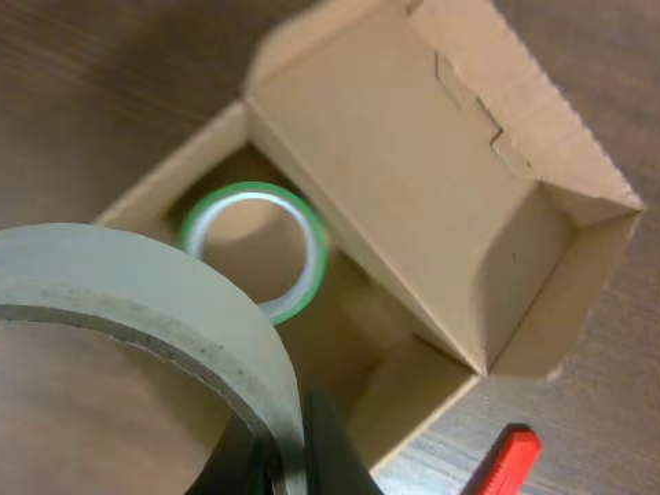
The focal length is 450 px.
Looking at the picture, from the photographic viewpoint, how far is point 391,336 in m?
0.341

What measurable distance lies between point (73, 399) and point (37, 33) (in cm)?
26.4

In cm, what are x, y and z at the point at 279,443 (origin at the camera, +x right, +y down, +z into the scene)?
(-0.8, 3.2, 7.3)

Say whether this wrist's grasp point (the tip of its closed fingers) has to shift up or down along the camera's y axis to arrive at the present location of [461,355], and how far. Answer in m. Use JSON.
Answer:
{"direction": "down", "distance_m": 0.025}

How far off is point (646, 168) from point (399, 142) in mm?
232

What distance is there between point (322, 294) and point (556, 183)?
6.70 inches

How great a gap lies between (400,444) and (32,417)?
0.854ft

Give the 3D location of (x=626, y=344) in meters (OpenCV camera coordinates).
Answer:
(0.232, 0.076, 0.372)

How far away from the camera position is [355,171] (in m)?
0.248

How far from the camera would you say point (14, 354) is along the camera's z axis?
0.299 meters

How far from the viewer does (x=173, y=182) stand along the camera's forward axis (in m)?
0.261

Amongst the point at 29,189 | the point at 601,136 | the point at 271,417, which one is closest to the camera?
the point at 271,417

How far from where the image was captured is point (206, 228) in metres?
0.318

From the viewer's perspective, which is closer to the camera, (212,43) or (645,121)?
(212,43)

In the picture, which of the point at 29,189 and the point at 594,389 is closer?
the point at 29,189

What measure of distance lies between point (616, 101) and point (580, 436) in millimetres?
263

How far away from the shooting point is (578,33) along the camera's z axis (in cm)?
35.7

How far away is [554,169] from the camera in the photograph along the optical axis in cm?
28.8

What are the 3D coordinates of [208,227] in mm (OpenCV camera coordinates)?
(-89, -15, 318)

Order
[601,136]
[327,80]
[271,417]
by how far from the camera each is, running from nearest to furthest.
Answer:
[271,417] → [327,80] → [601,136]

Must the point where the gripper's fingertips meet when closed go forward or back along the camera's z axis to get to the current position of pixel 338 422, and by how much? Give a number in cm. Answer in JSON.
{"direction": "back", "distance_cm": 1.8}

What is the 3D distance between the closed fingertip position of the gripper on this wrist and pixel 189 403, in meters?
0.258

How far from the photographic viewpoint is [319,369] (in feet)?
1.095

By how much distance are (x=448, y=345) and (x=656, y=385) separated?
0.767ft

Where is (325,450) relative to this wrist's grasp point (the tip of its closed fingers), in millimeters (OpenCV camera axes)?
(9, -5, -28)

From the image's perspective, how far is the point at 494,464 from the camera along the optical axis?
0.355 meters

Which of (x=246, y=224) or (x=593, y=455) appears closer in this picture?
(x=246, y=224)
